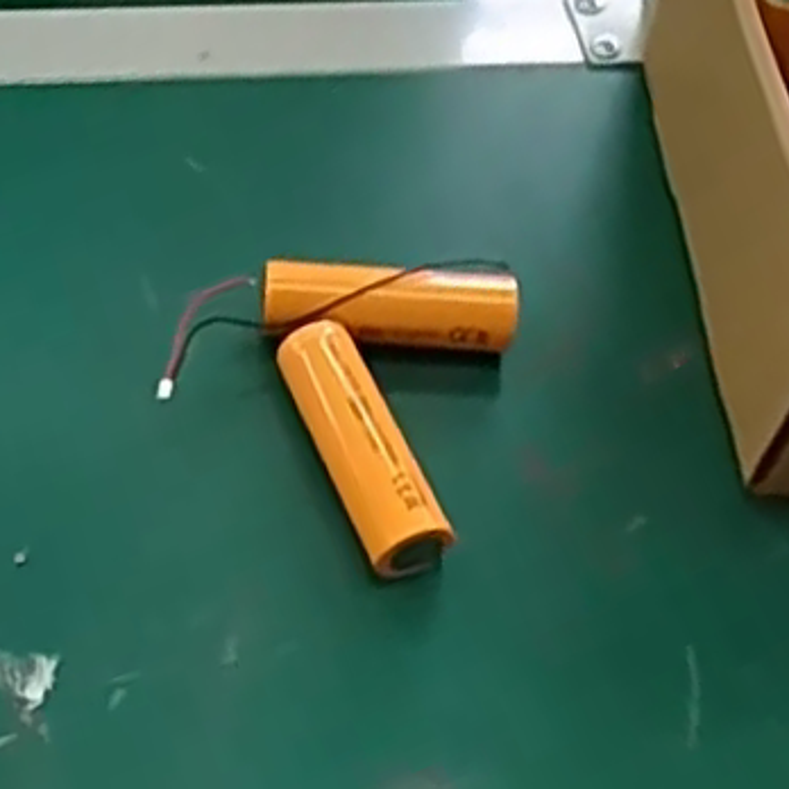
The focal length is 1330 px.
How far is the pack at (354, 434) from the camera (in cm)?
35.0
